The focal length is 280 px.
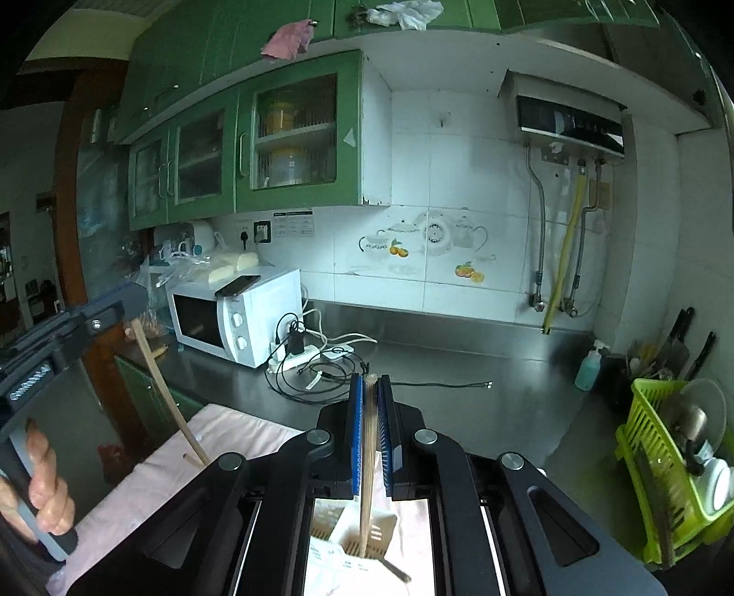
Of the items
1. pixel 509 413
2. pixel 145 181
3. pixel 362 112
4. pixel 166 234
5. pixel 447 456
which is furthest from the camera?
pixel 166 234

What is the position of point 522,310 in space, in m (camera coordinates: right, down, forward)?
(0.533, -0.004, 0.859)

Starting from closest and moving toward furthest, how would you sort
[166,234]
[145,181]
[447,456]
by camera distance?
1. [447,456]
2. [145,181]
3. [166,234]

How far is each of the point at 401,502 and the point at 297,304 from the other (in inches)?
29.28

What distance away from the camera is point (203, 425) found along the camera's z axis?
54.9cm

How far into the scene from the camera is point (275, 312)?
2.830 feet

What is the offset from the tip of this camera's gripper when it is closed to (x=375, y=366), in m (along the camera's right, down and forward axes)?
(0.028, 0.133, 0.731)

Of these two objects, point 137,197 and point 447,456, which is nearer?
point 447,456

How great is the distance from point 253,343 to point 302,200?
43.0 centimetres

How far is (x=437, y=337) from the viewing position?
3.171 ft

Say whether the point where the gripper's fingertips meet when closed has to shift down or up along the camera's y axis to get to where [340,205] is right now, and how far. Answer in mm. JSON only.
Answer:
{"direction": "up", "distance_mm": 279}

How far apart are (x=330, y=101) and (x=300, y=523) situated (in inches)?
30.97

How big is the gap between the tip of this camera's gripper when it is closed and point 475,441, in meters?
0.55

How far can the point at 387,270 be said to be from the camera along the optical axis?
964 mm

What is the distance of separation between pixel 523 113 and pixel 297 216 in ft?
2.72

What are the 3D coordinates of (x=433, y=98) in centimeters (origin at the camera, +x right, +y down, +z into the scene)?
(21.9, -68.9, 70.3)

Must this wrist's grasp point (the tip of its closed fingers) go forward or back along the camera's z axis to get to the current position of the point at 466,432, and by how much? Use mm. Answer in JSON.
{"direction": "forward", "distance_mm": 455}

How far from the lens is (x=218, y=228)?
104.9 centimetres

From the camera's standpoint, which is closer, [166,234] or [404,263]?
[404,263]

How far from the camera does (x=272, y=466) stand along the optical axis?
60 mm

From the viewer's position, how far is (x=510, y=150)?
0.69 metres

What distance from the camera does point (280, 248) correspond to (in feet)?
3.45

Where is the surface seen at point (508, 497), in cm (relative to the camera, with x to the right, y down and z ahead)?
(3.3, 4.3, 4.8)

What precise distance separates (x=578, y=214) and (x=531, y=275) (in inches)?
10.53

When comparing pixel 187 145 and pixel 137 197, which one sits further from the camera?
pixel 137 197

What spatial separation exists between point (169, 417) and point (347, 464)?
1114 mm

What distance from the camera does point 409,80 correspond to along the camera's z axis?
631mm
